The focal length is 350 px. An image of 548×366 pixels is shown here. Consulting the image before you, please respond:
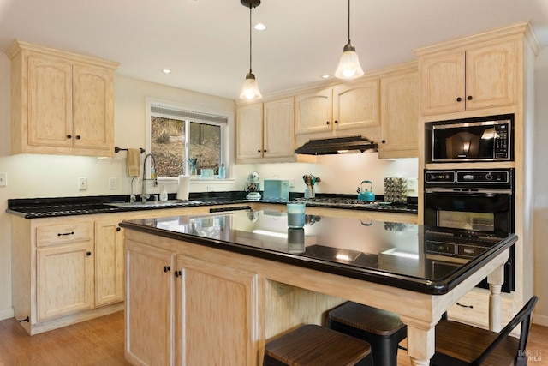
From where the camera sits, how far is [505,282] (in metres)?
2.63

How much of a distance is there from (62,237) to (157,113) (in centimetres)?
189

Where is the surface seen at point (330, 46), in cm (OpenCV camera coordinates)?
(49, -118, 300)

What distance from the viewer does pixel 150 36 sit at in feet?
9.11

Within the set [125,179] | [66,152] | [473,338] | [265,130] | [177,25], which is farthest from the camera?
[265,130]

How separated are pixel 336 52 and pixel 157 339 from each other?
267cm

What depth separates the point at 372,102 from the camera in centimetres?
371

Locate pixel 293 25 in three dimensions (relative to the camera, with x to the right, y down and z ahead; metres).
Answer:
(0.14, -1.18, 2.58)

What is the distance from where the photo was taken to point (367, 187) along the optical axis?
4.15m

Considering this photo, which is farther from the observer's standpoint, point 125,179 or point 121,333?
point 125,179

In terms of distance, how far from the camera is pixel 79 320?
2.99 metres

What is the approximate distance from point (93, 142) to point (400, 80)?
3.07 metres

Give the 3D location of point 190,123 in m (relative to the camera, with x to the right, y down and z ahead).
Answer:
(-1.10, -0.79, 4.55)

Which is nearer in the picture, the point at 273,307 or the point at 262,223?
the point at 273,307

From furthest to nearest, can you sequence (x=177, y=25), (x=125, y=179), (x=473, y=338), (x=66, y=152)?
(x=125, y=179) → (x=66, y=152) → (x=177, y=25) → (x=473, y=338)

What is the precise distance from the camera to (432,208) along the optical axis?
297cm

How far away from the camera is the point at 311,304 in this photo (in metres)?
1.58

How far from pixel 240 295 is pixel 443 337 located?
85 centimetres

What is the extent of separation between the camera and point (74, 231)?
9.46ft

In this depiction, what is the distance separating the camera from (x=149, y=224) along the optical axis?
6.52 ft

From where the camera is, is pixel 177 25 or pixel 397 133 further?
pixel 397 133

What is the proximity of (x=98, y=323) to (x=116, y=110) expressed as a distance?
7.08ft

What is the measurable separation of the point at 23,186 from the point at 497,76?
13.6ft
